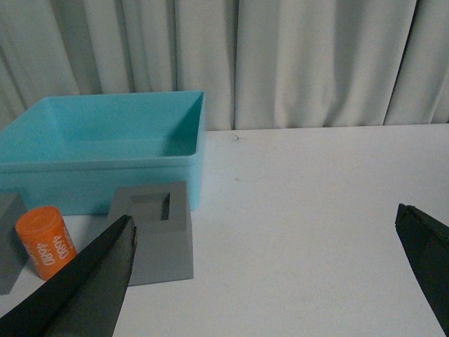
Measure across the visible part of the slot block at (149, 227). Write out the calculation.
Real size ≈ 11.6 cm
Edge pixels: (146, 185), (155, 282)
Apparent size = √((155 − 146)² + (282 − 185)²) = 97 px
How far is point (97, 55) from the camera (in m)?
0.594
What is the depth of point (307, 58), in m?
0.631
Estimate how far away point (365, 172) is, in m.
0.568
